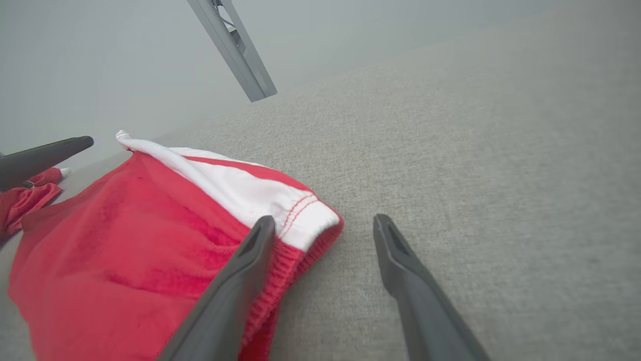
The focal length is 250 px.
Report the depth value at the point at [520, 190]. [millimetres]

105 mm

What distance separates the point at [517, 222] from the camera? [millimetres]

96 mm

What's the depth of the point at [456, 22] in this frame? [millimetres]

436 mm

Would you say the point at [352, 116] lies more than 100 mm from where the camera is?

yes

